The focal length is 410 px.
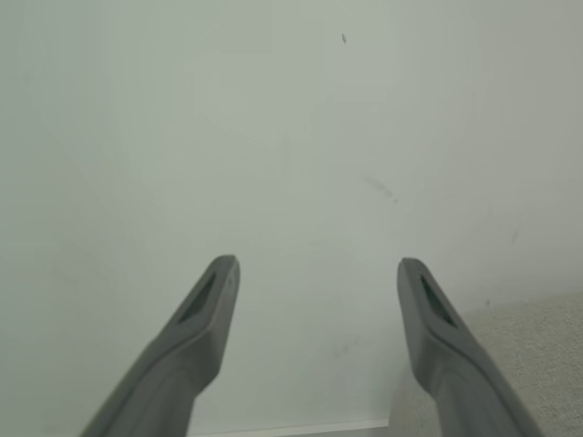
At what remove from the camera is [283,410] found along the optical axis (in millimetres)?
609

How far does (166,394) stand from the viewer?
0.07m

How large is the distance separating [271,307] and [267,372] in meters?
0.11

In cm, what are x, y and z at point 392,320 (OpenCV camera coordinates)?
(13.6, 14.1, 54.0)

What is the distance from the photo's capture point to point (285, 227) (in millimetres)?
507

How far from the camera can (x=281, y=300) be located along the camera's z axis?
0.54 metres

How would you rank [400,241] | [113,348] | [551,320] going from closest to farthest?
1. [551,320]
2. [400,241]
3. [113,348]

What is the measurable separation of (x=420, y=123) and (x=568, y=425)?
328 mm

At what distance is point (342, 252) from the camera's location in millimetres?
512

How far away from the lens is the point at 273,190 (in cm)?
49.2

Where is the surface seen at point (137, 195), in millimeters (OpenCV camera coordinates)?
(-188, -27, 508)

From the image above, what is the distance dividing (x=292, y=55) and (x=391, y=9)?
0.367 feet

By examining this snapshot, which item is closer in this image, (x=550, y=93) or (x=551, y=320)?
(x=551, y=320)

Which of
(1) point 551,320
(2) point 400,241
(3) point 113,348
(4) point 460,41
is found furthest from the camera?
(3) point 113,348

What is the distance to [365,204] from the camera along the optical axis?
488 millimetres

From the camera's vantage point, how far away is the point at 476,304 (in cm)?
51.9

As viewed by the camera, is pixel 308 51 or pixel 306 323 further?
pixel 306 323

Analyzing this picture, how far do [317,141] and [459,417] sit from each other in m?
0.42

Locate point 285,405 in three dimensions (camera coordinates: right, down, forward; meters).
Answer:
(-0.012, 0.288, 0.606)

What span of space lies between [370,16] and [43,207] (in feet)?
1.47

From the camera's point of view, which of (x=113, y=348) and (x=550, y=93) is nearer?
(x=550, y=93)

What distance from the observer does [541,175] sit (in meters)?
0.46

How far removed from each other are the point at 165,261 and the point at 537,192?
47.4 cm
